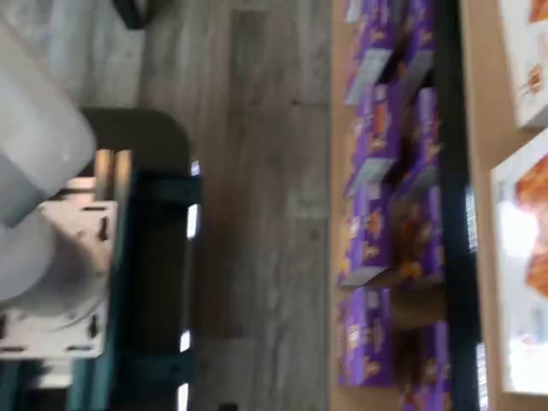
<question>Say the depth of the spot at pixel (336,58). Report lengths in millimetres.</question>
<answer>1146</answer>
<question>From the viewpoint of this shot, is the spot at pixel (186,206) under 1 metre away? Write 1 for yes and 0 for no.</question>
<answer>1</answer>
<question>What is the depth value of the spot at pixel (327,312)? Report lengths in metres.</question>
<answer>1.042</answer>
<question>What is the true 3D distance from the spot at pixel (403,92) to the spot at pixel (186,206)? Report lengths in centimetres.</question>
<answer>55.4</answer>
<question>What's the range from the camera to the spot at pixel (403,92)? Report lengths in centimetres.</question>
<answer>105.1</answer>
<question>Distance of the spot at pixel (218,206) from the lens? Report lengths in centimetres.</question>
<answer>109.2</answer>
